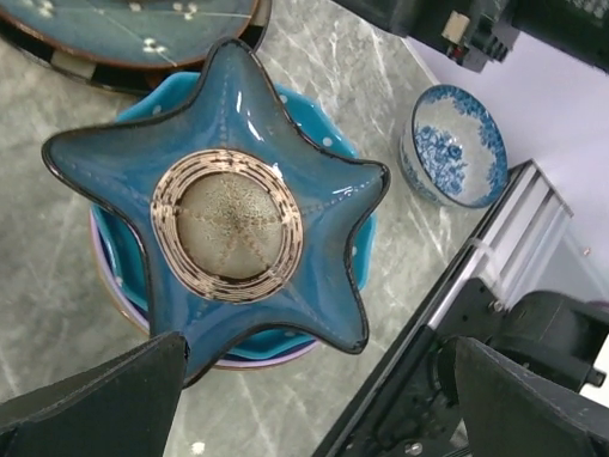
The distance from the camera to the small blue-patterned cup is 0.477 m.
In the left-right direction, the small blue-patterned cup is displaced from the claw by 0.118 m to the right.
